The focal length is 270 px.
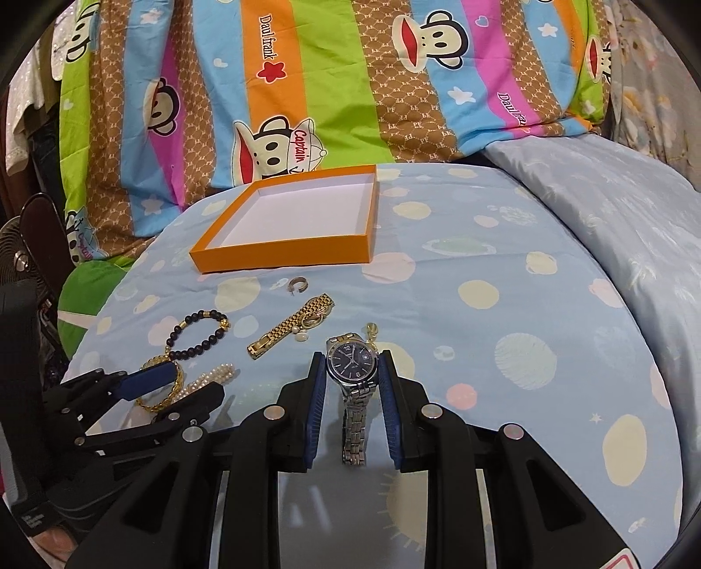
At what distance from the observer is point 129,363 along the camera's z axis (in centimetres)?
20.9

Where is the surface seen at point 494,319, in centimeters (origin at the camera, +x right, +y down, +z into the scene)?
(10.9, 1.9, 18.9)

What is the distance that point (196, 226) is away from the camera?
40.5 centimetres

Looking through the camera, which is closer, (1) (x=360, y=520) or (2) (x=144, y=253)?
(1) (x=360, y=520)

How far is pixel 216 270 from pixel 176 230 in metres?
0.226

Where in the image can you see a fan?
[18, 258]

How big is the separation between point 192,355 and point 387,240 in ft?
0.733

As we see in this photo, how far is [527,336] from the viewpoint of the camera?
6.78 inches

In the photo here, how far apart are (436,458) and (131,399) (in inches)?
7.91

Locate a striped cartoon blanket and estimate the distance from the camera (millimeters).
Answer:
(329, 88), 470 millimeters

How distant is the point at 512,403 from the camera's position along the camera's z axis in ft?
0.461

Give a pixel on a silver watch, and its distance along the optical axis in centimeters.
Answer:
(351,358), 11.9 centimeters

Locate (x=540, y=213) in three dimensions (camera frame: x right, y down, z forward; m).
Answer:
(0.253, -0.109, 0.289)

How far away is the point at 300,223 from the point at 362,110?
33.8 centimetres

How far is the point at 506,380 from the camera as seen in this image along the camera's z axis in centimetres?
15.3

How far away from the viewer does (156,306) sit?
26.8 cm

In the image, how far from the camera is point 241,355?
20.3 centimetres

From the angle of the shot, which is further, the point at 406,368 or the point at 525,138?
the point at 525,138

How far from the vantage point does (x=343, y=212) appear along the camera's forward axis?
343 mm

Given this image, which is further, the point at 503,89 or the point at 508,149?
the point at 503,89
